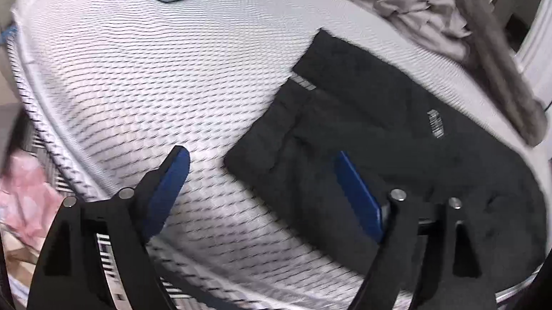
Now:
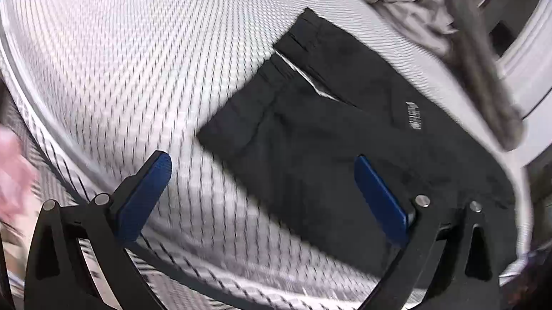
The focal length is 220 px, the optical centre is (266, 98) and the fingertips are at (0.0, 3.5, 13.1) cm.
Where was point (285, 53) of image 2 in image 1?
[302, 76]
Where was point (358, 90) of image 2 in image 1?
[377, 106]
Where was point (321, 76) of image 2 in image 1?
[339, 96]
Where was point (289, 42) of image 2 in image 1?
[306, 65]
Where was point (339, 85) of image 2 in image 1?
[358, 102]
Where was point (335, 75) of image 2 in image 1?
[354, 93]
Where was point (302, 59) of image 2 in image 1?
[319, 80]
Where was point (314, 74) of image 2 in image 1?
[332, 95]
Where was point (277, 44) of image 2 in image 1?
[294, 67]
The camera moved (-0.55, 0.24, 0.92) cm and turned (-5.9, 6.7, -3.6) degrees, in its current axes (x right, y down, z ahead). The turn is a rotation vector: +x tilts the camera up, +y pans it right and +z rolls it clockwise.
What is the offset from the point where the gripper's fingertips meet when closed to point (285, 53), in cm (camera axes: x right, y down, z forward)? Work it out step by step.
Match in image 1: (302, 76)
Lens distortion: small
Without the rotation = (302, 76) rotated by (5.9, -6.7, 3.6) degrees = (278, 55)
Disparity in x = 278 - 285 = -7 px, too small to triangulate
Depth by eye: about 32.2 cm
Right of the camera: about 2.9 cm
Down from the camera: about -6.8 cm
Offset = (right, down, depth) - fingertips = (2.9, -6.8, 32.2) - (0.0, 3.5, 13.1) = (2.9, -10.3, 19.1) cm
If I closed now, would that point be between the fingertips? no
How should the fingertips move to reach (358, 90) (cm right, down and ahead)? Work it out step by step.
Match in image 1: (377, 106)
Lens distortion: too large to triangulate
Depth by eye: about 32.5 cm
Right of the camera: about 14.5 cm
Down from the camera: about -1.2 cm
Offset = (right, down, depth) - fingertips = (14.5, -1.2, 32.5) - (0.0, 3.5, 13.1) = (14.5, -4.7, 19.4) cm
If I closed now, would that point be between the fingertips? no
